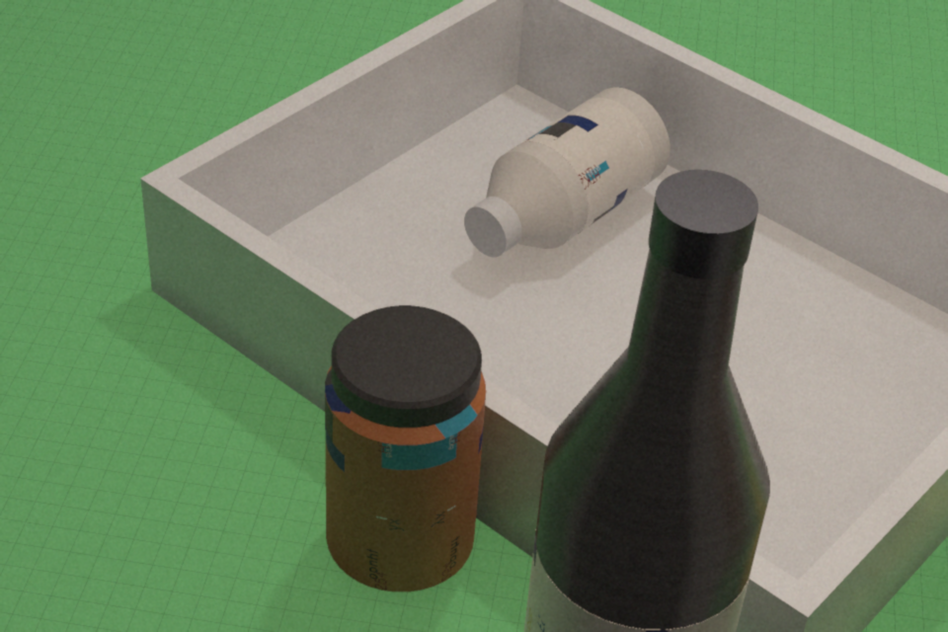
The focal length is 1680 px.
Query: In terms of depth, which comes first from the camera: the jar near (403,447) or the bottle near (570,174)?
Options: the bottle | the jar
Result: the jar
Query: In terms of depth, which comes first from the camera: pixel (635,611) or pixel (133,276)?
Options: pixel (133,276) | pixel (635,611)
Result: pixel (635,611)
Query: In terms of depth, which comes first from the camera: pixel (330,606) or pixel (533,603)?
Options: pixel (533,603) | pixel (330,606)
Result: pixel (533,603)
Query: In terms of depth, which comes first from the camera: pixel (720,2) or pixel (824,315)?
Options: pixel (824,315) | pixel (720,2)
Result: pixel (824,315)
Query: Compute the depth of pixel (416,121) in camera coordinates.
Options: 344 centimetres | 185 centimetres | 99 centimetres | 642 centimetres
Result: 99 centimetres
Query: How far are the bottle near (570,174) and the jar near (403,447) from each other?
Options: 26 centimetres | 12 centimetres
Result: 26 centimetres
